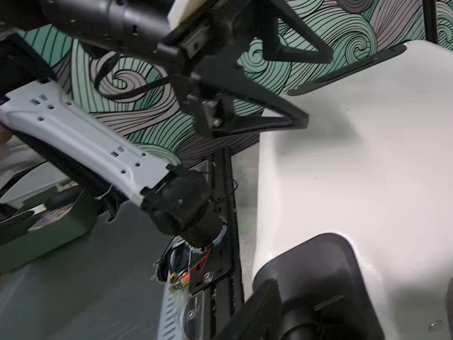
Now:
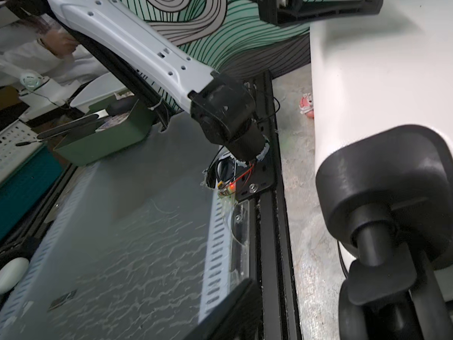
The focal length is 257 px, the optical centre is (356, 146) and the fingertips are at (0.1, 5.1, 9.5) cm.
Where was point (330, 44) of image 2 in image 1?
[272, 146]
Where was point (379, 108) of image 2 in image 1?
[309, 216]
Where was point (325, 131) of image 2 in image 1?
[263, 239]
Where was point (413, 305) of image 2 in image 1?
out of view
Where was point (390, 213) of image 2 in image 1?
[313, 314]
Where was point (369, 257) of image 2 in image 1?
out of view
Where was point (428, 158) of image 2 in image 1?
[339, 263]
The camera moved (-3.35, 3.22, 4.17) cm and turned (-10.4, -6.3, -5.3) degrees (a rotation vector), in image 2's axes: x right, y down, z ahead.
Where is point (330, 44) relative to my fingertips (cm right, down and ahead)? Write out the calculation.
Same point in image 1: (272, 146)
Lens distortion: small, but non-square pixels can throw off triangulation
Depth by eye ≈ 23.1 cm
Right of the camera ≈ -2.4 cm
Down from the camera ≈ -8.6 cm
Offset = (right, down, depth) - fingertips = (-2.4, -8.6, 23.1) - (0.1, 5.1, 9.5) = (-2.5, -13.7, 13.6) cm
Between the fingers? no
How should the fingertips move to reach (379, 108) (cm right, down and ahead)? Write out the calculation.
Same point in image 1: (309, 216)
Lens distortion: small, but non-square pixels can throw off triangulation
Depth by eye ≈ 15.7 cm
Right of the camera ≈ 1.4 cm
Down from the camera ≈ -2.1 cm
Offset = (right, down, depth) - fingertips = (1.4, -2.1, 15.7) - (0.1, 5.1, 9.5) = (1.3, -7.2, 6.2) cm
Between the fingers? no
